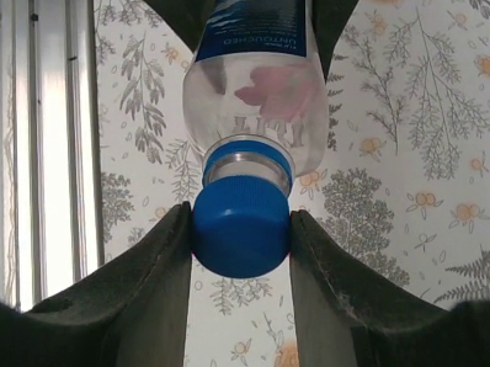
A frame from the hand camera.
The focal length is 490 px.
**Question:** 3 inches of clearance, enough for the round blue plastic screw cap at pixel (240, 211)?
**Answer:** yes

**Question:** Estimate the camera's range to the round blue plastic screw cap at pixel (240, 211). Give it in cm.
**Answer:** 13.1 centimetres

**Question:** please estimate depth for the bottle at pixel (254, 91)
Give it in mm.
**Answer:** 166 millimetres

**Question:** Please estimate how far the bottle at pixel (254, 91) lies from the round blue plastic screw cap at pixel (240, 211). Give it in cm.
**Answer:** 5.1 centimetres

